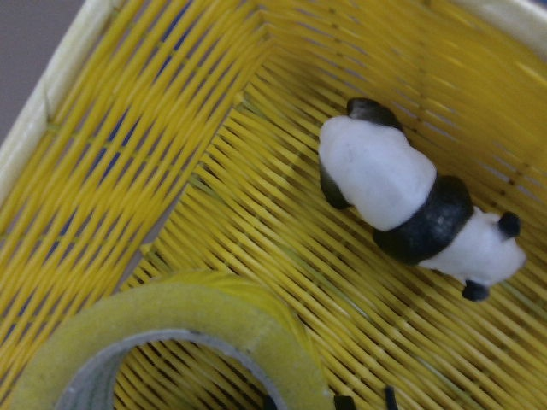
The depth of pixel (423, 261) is 12.8 cm.
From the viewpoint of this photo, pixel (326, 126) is 14.4 cm away.
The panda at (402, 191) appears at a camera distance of 12.2 cm.
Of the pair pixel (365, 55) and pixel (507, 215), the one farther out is pixel (365, 55).
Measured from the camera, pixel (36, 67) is 21.5 cm away.
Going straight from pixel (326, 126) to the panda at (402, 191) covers 3.9 cm.
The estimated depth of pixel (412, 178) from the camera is 12.3 cm.
